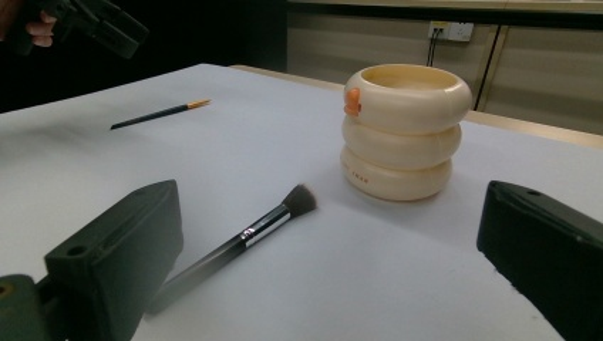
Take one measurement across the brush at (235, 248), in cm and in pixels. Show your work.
Actual size ≈ 14.2 cm
Endpoints: (148, 313), (311, 193)
Apparent size = √((311 − 148)² + (313 − 193)²) = 202 px
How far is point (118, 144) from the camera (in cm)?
37.6
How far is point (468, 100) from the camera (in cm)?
23.8
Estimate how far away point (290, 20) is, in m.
1.75
